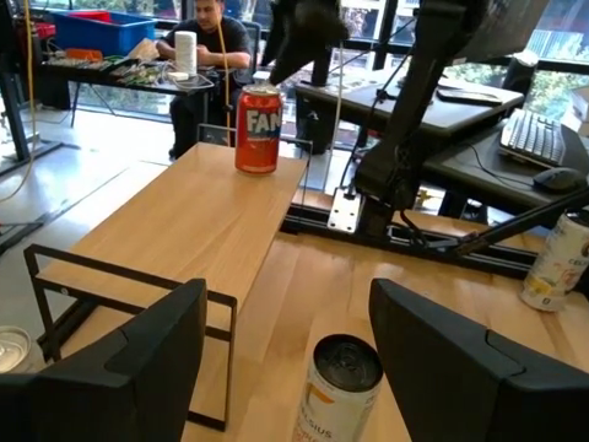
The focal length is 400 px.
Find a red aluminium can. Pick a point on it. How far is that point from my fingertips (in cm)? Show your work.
Where the fingertips would meet: at (287, 294), depth: about 11.0 cm
Red aluminium can: at (257, 127), depth: about 56.9 cm
Ahead = object depth - fingertip depth = 56.9 - 11.0 = 45.9 cm
Right of the fingertips: about 0.0 cm
Down from the fingertips: about -16.0 cm
Straight-line distance = sqrt(ahead^2 + right^2 + down^2) = sqrt(45.9^2 + 0.0^2 + (-16.0)^2) = 48.6 cm
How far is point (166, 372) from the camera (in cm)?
7.1
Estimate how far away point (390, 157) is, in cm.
63.8
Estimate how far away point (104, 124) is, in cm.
361.0
